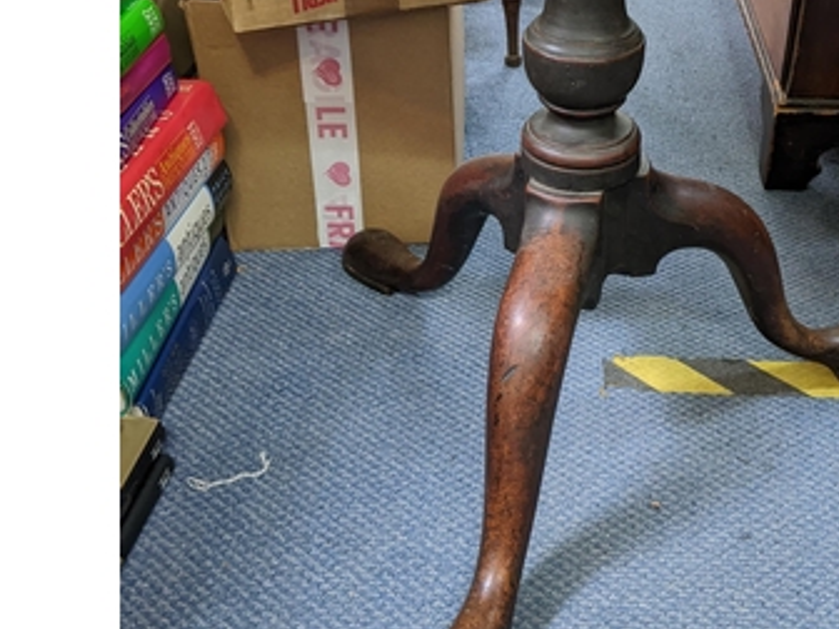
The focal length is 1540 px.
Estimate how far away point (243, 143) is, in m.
1.70
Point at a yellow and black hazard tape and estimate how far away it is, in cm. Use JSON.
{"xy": [762, 380], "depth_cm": 161.0}
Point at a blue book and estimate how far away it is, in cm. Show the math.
Position in the image: (166, 310)
Opposite edges: (123, 395), (220, 215)
Span in pixels = √((220 - 123)² + (395 - 215)²) = 204 px
Real span ≈ 19.9 cm
Depth = focal length · real span / span in pixels = 1540 · 19.9 / 204 = 150.2 cm
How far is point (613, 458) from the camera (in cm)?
150.1
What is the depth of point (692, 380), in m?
1.60
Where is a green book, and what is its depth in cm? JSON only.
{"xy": [138, 28], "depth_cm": 151.5}
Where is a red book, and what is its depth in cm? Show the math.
Position in the image: (168, 153)
Opposite edges: (123, 245), (210, 86)
Span in pixels = √((210 - 123)² + (245 - 86)²) = 181 px
Real span ≈ 18.3 cm
Depth = focal length · real span / span in pixels = 1540 · 18.3 / 181 = 155.7 cm
